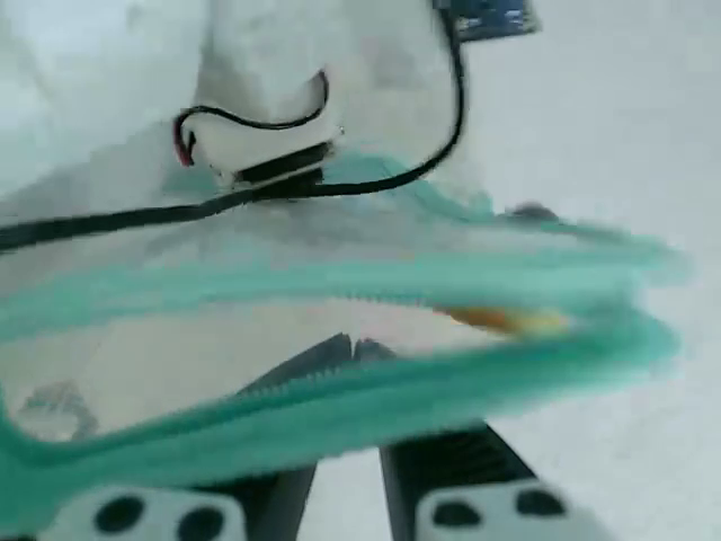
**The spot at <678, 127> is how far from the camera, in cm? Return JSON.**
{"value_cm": 28.9}

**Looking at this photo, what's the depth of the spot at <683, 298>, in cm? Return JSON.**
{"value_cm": 28.9}

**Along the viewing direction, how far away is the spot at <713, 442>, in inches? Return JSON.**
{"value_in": 11.7}

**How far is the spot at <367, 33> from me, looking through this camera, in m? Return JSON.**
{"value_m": 0.281}

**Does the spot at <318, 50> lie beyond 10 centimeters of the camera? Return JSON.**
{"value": true}

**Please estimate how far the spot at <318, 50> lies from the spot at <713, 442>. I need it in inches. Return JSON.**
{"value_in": 12.5}

